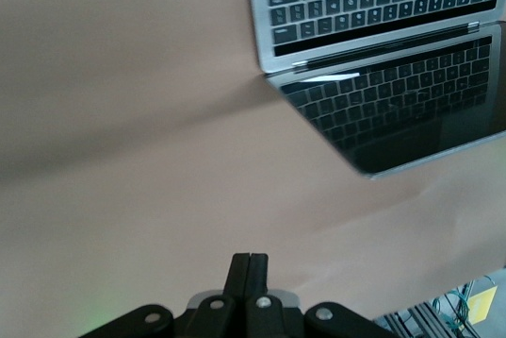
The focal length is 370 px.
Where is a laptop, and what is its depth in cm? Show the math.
Position in the image: (378, 0)
Endpoints: (256, 41), (500, 41)
Size in pixels = 500 - 256 = 244 px
Actual size ~ 25.1 cm
Depth = focal length * actual size / size in pixels = 370 * 25.1 / 244 = 38.1 cm
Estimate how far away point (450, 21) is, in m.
0.418
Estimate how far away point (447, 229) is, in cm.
64.7
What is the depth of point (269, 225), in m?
0.495
